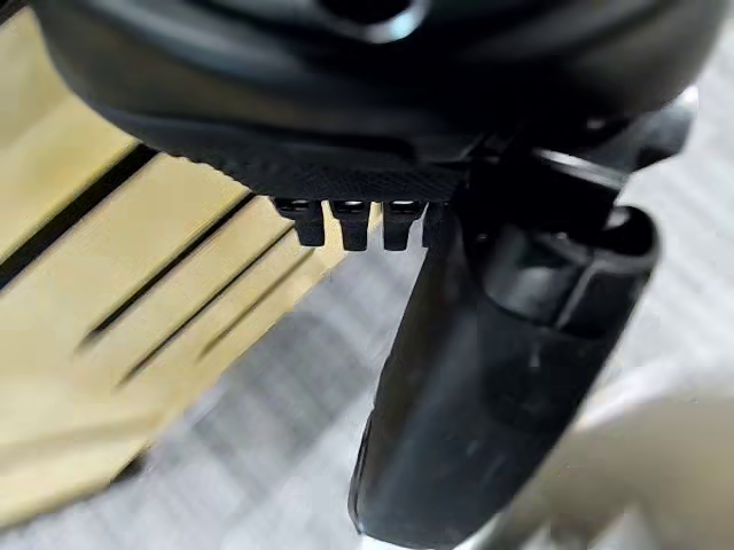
> I wonder if the spot at pixel 406,482 is further away from the camera than the spot at pixel 41,359. True or false?
False.
> The spot at pixel 164,265 or the spot at pixel 666,169, which one's closer?
The spot at pixel 164,265.
> distance camera the spot at pixel 8,403
Round it.
Around 10 in.
> how far the spot at pixel 164,265 from the spot at pixel 41,359
Round it.
Around 4 in.
> Does the spot at pixel 303,32 or the spot at pixel 372,159 sit farther from the camera?
The spot at pixel 372,159.
> How far apart are the spot at pixel 8,403 and the spot at pixel 666,169 in real space, point to point? Round it.
Around 40 in.
> Between the spot at pixel 406,482 and the spot at pixel 372,159, how far is it? Round it.
Around 3 in.
